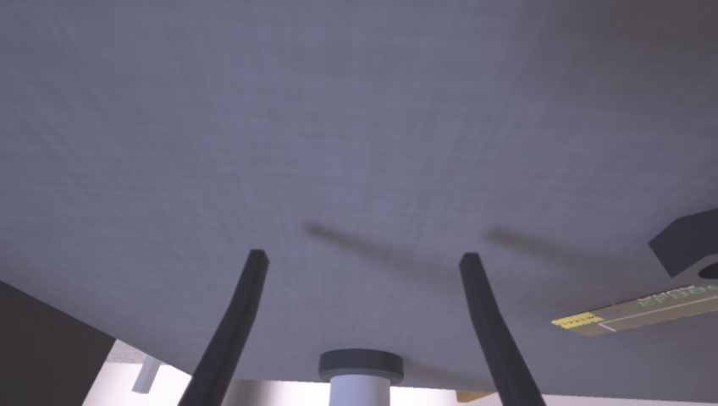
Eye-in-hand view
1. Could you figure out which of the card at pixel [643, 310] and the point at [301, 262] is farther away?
card at pixel [643, 310]
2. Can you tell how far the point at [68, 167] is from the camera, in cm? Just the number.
10.8
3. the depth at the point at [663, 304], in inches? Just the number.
7.1
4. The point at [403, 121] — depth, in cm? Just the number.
8.8
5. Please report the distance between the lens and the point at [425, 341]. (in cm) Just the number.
26.2
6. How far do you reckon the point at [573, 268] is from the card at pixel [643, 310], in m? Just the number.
0.088
